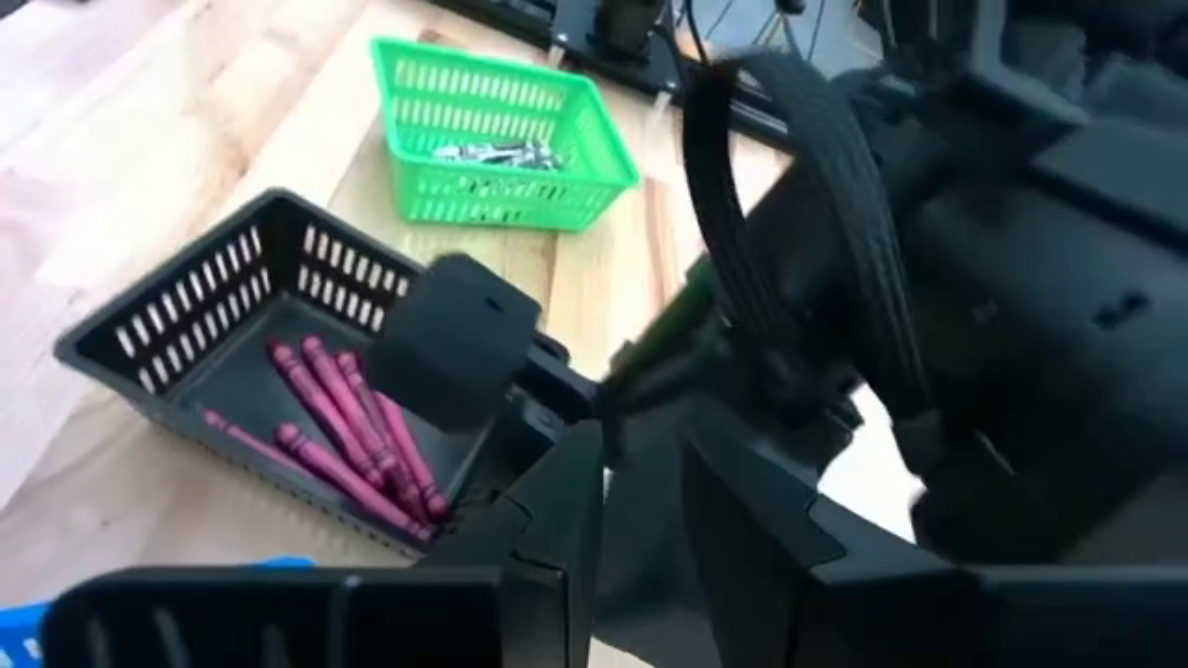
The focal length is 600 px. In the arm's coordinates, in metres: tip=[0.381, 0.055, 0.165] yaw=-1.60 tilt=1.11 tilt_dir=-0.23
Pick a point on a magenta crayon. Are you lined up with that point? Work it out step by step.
Magenta crayon: pixel (320, 405)
Going straight down, the gripper lands at: (452, 657)
Offset right in the image ≈ -0.076 m
Offset up in the image ≈ 0.094 m
Image right, in the arm's axes = (cos(yaw), sin(yaw)) = (cos(-1.60), sin(-1.60)) = (-0.029, -1.000)
Image up, in the arm's axes = (-sin(yaw), cos(yaw)) = (1.000, -0.029)
Move = offset right * image right + offset up * image up = -0.076 * (-0.029, -1.000) + 0.094 * (1.000, -0.029) = (0.096, 0.073) m
Goal = tip + move = (0.381, 0.055) + (0.096, 0.073) = (0.477, 0.128) m
Distance to move = sqrt(0.096^2 + 0.073^2) = 0.121 m
Lined up (within 0.02 m)? 0.121 >= 0.02, so no
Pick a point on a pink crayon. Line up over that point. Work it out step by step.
Pink crayon: pixel (418, 475)
Going straight down, the gripper lands at: (452, 657)
Offset right in the image ≈ -0.027 m
Offset up in the image ≈ 0.069 m
Image right, in the arm's axes = (cos(yaw), sin(yaw)) = (cos(-1.60), sin(-1.60)) = (-0.029, -1.000)
Image up, in the arm's axes = (-sin(yaw), cos(yaw)) = (1.000, -0.029)
Move = offset right * image right + offset up * image up = -0.027 * (-0.029, -1.000) + 0.069 * (1.000, -0.029) = (0.070, 0.025) m
Goal = tip + move = (0.381, 0.055) + (0.070, 0.025) = (0.451, 0.080) m
Distance to move = sqrt(0.070^2 + 0.025^2) = 0.074 m
Lined up to begin with (within 0.02 m)? 0.074 >= 0.02, so no
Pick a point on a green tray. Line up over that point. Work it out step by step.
Green tray: pixel (464, 99)
Going straight down, the gripper lands at: (452, 657)
Offset right in the image ≈ -0.052 m
Offset up in the image ≈ 0.338 m
Image right, in the arm's axes = (cos(yaw), sin(yaw)) = (cos(-1.60), sin(-1.60)) = (-0.029, -1.000)
Image up, in the arm's axes = (-sin(yaw), cos(yaw)) = (1.000, -0.029)
Move = offset right * image right + offset up * image up = -0.052 * (-0.029, -1.000) + 0.338 * (1.000, -0.029) = (0.340, 0.042) m
Goal = tip + move = (0.381, 0.055) + (0.340, 0.042) = (0.721, 0.097) m
Distance to move = sqrt(0.340^2 + 0.042^2) = 0.343 m
Lined up to begin with (within 0.02 m)? 0.343 >= 0.02, so no
